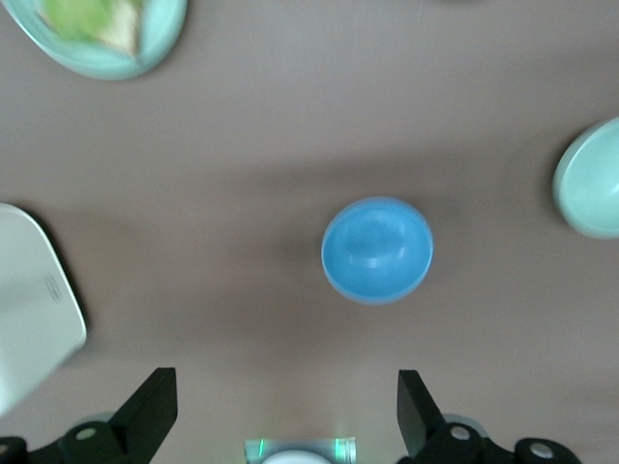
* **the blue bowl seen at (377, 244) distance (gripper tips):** 347 mm
